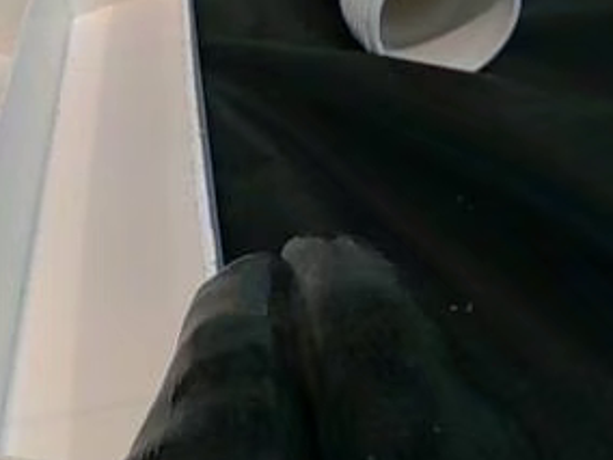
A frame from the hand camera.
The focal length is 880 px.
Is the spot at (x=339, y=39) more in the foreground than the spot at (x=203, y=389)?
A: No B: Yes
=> A
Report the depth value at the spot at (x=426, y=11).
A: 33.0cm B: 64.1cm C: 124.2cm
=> A
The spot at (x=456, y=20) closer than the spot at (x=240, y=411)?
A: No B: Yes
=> A
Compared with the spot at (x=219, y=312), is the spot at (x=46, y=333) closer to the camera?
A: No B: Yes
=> A
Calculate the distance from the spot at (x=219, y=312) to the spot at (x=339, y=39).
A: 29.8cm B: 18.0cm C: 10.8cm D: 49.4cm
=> A
